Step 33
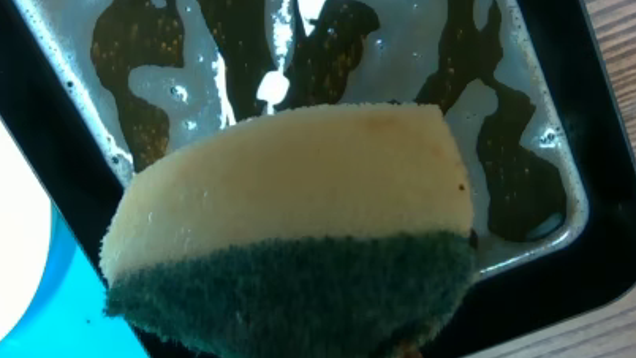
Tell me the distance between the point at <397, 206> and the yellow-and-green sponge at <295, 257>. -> approximately 16 millimeters
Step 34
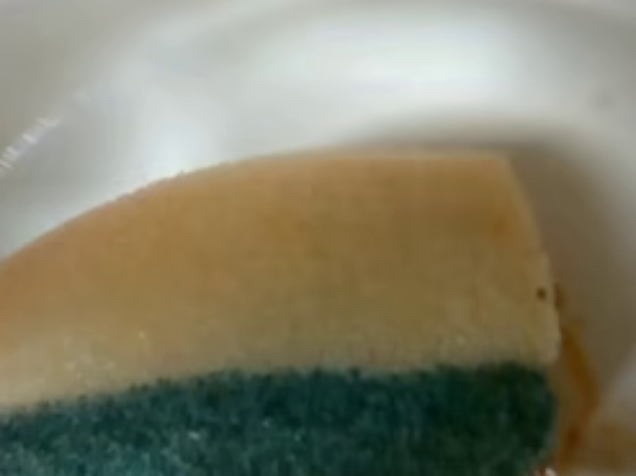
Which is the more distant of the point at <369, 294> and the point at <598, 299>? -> the point at <598, 299>
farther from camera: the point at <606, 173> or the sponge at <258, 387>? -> the point at <606, 173>
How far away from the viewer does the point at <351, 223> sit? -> approximately 74 millimeters
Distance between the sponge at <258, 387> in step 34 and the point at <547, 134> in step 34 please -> approximately 46 millimeters
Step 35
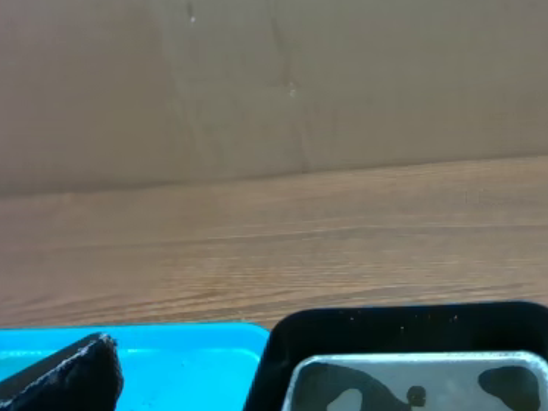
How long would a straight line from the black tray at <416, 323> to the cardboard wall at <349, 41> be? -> approximately 366 millimeters
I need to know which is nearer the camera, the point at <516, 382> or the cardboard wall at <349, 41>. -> the point at <516, 382>
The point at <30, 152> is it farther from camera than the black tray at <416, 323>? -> yes
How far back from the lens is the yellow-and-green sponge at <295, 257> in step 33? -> approximately 70 millimeters
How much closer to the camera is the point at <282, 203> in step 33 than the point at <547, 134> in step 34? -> 20 millimeters
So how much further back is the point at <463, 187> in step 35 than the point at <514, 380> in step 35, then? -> approximately 248 millimeters
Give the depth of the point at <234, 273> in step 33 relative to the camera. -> approximately 71 millimeters
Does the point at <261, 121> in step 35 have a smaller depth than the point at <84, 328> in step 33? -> no
